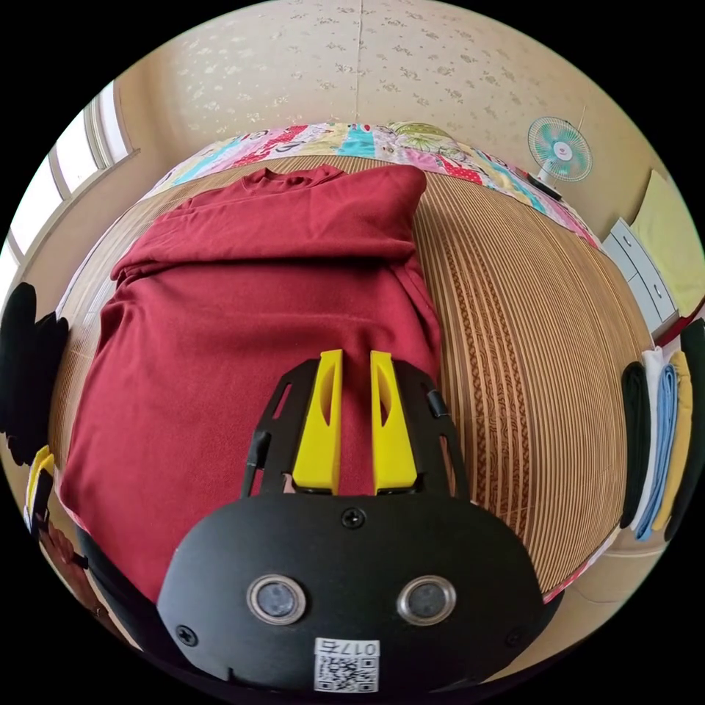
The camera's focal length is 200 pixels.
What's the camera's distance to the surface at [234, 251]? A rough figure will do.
Around 17 cm
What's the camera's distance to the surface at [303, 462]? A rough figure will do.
Around 6 cm
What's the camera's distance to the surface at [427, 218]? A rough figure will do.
Around 27 cm
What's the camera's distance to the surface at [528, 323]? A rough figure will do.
Around 19 cm
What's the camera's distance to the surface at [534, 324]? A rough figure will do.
Around 19 cm
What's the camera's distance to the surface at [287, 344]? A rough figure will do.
Around 15 cm
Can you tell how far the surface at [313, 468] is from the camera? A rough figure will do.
Around 6 cm
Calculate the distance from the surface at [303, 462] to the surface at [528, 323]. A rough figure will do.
Around 28 cm
